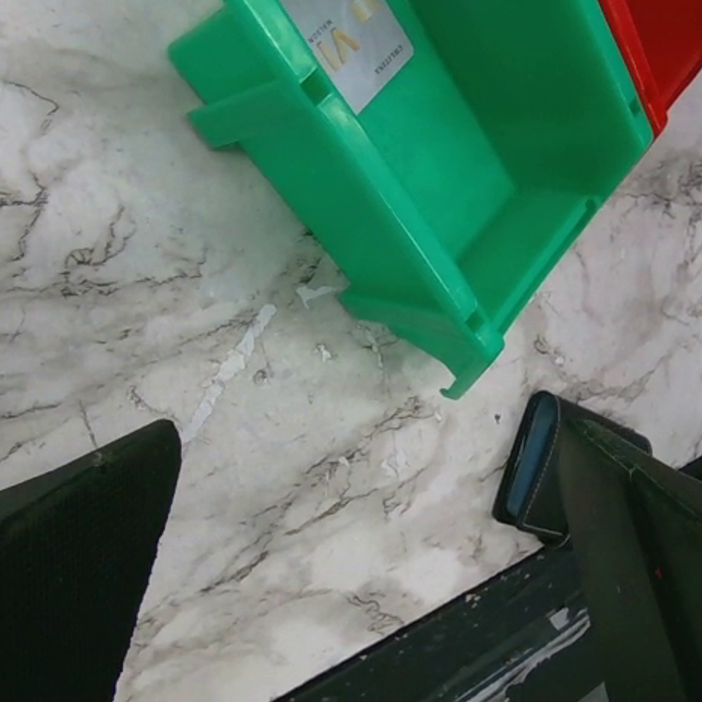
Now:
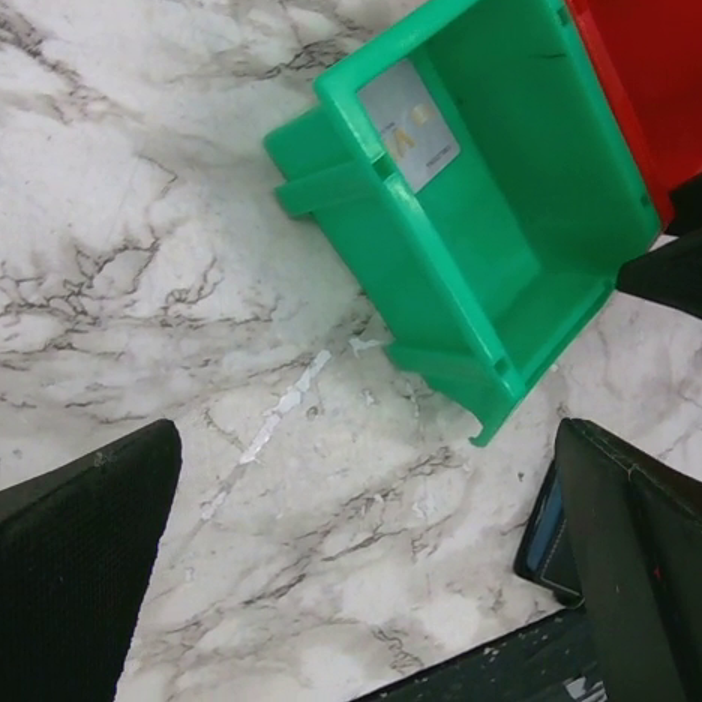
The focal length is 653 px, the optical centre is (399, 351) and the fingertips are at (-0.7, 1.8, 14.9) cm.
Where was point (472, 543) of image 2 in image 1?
[448, 494]
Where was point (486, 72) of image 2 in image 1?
out of view
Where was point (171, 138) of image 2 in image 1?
[44, 55]
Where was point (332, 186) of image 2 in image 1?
[257, 111]
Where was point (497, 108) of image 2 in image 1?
out of view
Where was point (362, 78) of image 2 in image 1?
out of view
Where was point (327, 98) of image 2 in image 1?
out of view
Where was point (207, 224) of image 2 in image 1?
[107, 164]
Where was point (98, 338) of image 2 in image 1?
out of view
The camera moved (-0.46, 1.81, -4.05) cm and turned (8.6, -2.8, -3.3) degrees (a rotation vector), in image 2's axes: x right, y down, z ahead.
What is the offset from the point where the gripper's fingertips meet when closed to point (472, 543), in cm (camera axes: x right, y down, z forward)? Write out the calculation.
Same point in image 1: (448, 494)
Lens distortion: small
Without the rotation = (448, 494) rotated by (-8.6, 2.8, 3.3) degrees = (472, 606)
Shift in y = 606 - 543 = 63 px
Pixels from centre = 606 - 351 = 255 px
Depth = (focal length · move down - pixels from centre · move ahead) / shift = (653 · 1.81 - 255 · (-4.05)) / 63 = (1181.93 - (-1032.75)) / 63 = 2214.68 / 63 = 35.2 cm
Right of the camera = (x - centre x) · depth / focal length = (472 - 399) · 35.2 / 653 = 3.9 cm
Down from the camera = (y - centre y) · depth / focal length = (543 - 351) · 35.2 / 653 = 10.3 cm
From the fingertips = (right, down, depth) - fingertips = (3.9, 10.3, 35.2) - (-0.7, 1.8, 14.9) = (4.6, 8.5, 20.3) cm
Is that point where the fingertips would close? no
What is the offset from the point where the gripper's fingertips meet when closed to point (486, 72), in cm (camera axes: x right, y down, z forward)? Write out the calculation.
Same point in image 1: out of view, so can't triangulate
Estimated depth ≈ 29.8 cm
Right of the camera = (x - centre x) · depth / focal length = (486 - 399) · 29.8 / 653 = 4.0 cm
Down from the camera = (y - centre y) · depth / focal length = (72 - 351) · 29.8 / 653 = -12.7 cm
From the fingertips = (right, down, depth) - fingertips = (4.0, -12.7, 29.8) - (-0.7, 1.8, 14.9) = (4.7, -14.5, 14.9) cm
Is that point where the fingertips would close? no
